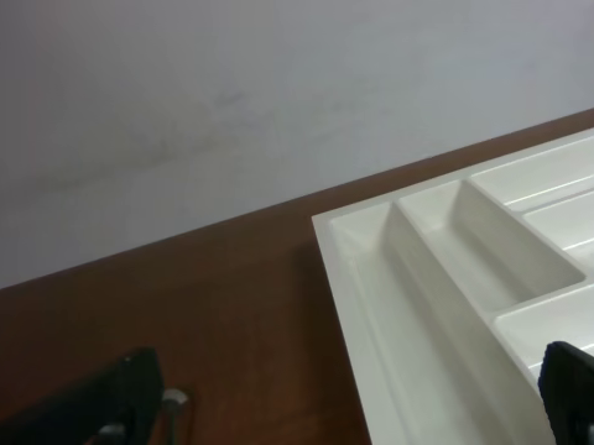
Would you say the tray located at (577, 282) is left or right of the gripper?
right
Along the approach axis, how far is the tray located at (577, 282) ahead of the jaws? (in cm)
16.6
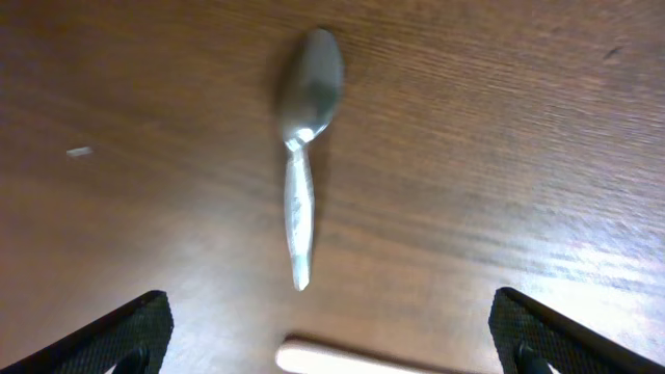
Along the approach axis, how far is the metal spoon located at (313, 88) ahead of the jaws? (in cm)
6.9
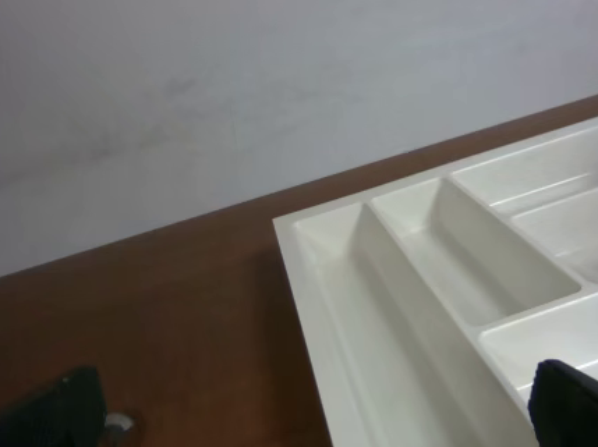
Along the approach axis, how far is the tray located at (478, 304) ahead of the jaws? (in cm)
21.8
